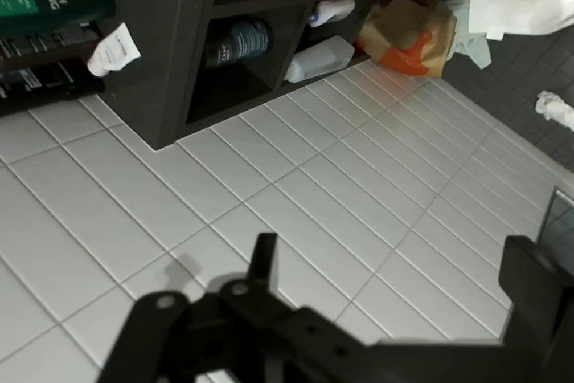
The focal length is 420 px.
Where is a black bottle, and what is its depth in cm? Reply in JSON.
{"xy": [29, 85], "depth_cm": 58.7}
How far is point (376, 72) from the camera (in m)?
1.182
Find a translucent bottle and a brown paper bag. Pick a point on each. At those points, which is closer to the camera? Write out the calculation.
Translucent bottle: at (323, 60), depth ~ 92.8 cm
Brown paper bag: at (405, 29), depth ~ 102.4 cm
Compare the depths: 92.8 < 102.4
Closer: translucent bottle
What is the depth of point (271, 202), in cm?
69.7
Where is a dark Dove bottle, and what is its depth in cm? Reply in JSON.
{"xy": [241, 43], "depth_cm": 73.0}
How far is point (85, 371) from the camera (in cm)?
43.9
